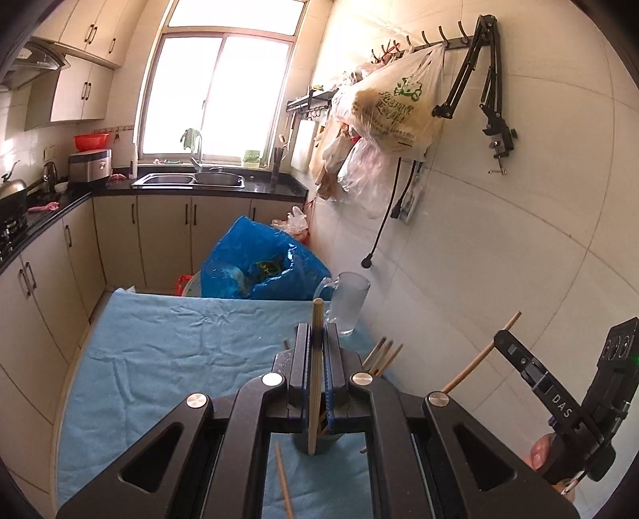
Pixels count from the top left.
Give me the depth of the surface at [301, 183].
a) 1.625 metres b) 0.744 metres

a) 1.625 metres

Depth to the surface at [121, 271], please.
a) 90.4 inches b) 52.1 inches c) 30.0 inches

b) 52.1 inches

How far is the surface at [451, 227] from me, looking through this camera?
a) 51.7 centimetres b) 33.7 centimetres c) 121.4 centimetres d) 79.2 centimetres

a) 51.7 centimetres

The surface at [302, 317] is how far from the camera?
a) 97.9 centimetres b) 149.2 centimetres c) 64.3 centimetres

c) 64.3 centimetres

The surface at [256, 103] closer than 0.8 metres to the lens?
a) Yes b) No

b) No

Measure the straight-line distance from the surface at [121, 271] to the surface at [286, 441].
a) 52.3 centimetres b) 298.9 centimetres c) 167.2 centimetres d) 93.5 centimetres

c) 167.2 centimetres

